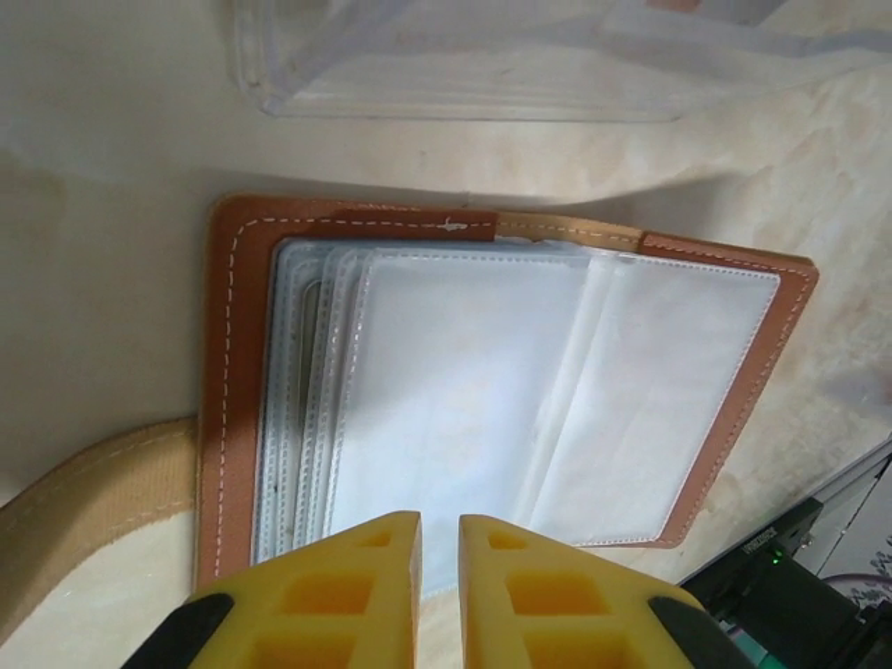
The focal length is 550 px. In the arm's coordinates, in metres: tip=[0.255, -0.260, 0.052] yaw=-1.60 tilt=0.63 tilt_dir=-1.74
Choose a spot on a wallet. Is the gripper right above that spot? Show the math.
Wallet: at (552, 375)
Where the gripper would land: (367, 454)
Error right in the image ≈ 0.049 m
Error up in the image ≈ 0.002 m
Image right, in the arm's axes = (cos(yaw), sin(yaw)) = (cos(-1.60), sin(-1.60)) = (-0.029, -1.000)
Image up, in the arm's axes = (-sin(yaw), cos(yaw)) = (1.000, -0.029)
Move = error right × image right + error up × image up = 0.049 × (-0.029, -1.000) + 0.002 × (1.000, -0.029) = (0.001, -0.049) m
Target = tip + move = (0.255, -0.260) + (0.001, -0.049) = (0.256, -0.309) m
Length of the move = √(0.001² + (-0.049)²) = 0.049 m
Lined up (within 0.02 m)? 0.049 ≥ 0.02, so no
